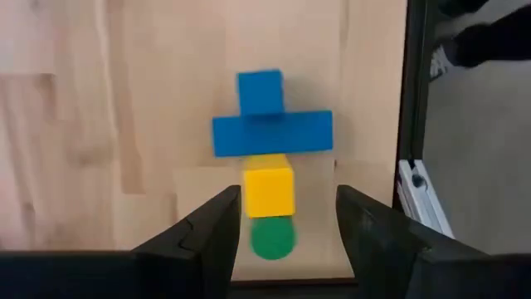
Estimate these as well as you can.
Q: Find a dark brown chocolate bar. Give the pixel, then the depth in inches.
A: dark brown chocolate bar not found
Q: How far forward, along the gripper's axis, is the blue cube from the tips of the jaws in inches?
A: 3.4
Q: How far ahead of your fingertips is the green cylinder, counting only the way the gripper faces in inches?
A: 1.5
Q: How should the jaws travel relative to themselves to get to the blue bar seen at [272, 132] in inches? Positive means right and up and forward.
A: [-0.3, +0.0, +3.7]
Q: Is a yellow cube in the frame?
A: yes
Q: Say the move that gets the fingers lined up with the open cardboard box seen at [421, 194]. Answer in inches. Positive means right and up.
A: open cardboard box not visible
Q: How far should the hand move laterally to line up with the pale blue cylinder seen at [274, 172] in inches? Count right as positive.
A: not in view
